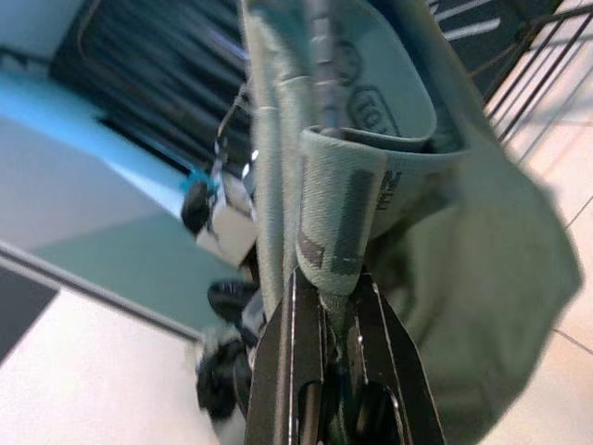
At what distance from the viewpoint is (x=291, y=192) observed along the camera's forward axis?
98mm

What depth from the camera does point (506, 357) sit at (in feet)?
0.383

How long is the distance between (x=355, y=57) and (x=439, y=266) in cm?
7.0

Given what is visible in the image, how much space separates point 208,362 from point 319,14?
116.5cm

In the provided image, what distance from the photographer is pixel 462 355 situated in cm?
11.1

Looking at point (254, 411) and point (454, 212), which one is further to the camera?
point (454, 212)

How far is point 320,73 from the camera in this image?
0.340ft

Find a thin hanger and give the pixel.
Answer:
(320, 56)

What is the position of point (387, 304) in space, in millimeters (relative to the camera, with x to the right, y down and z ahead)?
(18, 18, 78)

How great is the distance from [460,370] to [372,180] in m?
0.070

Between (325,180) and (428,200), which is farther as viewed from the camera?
(428,200)

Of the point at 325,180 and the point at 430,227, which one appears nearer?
the point at 325,180

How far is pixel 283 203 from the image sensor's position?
107mm

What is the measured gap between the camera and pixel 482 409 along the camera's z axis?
108 mm

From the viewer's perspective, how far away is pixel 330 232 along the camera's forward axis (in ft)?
0.255

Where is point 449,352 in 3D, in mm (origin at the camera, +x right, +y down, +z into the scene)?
(44, 40, 110)

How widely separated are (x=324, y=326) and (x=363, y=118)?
64 millimetres

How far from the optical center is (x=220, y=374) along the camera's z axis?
1.102 metres
